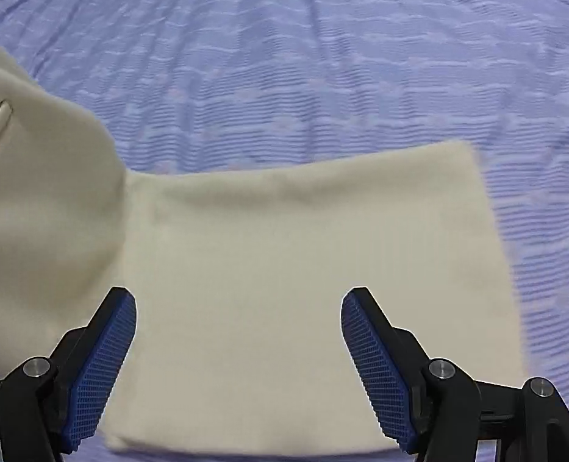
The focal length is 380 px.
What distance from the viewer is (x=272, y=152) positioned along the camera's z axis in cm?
37.4

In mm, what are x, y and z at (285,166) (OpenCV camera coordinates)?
(1, -63, 363)

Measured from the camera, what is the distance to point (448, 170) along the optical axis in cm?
31.8

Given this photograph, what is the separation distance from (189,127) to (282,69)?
13.6 cm

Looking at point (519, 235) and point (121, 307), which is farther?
point (519, 235)

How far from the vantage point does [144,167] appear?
1.260 ft

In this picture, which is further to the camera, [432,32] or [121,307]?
[432,32]

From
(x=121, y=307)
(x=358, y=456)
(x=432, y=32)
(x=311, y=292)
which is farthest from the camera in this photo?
(x=432, y=32)

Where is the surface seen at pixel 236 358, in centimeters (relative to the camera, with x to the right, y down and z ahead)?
(-3.5, 10.0, 28.0)

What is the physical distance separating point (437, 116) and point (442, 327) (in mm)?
223

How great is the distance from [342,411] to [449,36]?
0.470 metres

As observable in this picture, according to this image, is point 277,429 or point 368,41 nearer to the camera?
point 277,429

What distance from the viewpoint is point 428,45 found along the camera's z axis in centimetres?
42.9

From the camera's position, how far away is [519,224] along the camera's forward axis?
30.5 centimetres

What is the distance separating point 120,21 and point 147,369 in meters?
0.643

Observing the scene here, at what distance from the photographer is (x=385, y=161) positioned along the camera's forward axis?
32.5 cm

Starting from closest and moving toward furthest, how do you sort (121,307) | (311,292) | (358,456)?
1. (121,307)
2. (358,456)
3. (311,292)

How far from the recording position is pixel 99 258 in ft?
0.972

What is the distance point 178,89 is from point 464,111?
1.137 ft

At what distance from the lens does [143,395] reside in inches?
10.42

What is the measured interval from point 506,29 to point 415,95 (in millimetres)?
245

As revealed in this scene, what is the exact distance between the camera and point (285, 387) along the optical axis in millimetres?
266

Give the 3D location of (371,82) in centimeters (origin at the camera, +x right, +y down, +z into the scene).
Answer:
(10.4, -16.7, 40.3)
